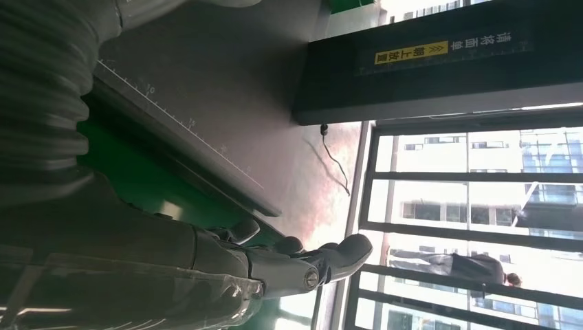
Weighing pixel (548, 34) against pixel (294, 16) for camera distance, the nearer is pixel (548, 34).
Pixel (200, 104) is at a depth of 0.30 meters.
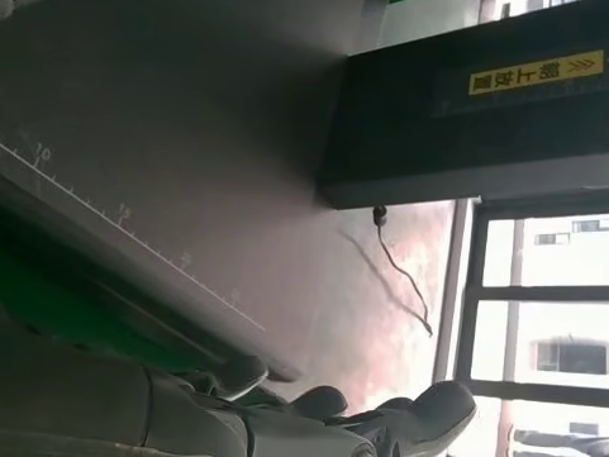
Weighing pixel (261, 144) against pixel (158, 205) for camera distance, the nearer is pixel (158, 205).
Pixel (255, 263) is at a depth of 0.39 meters.
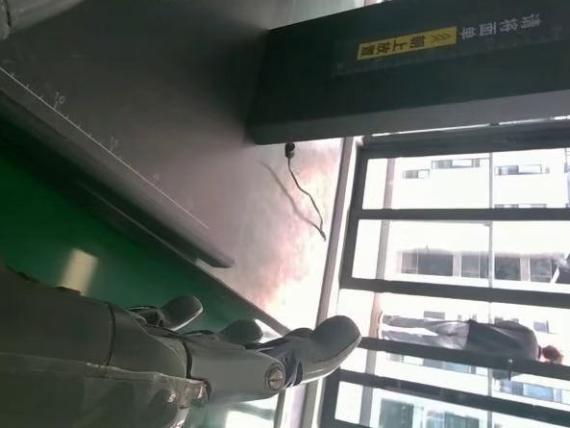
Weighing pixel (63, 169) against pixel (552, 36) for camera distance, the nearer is pixel (63, 169).
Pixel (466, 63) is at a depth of 0.40 meters.
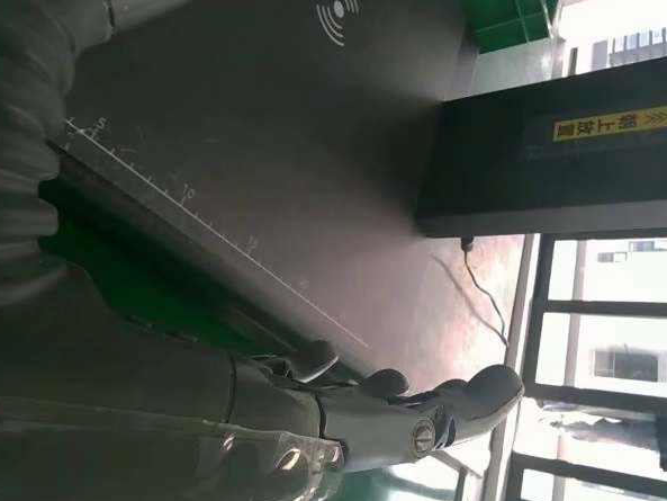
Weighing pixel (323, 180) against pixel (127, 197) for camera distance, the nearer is pixel (127, 197).
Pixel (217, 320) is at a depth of 0.34 meters.
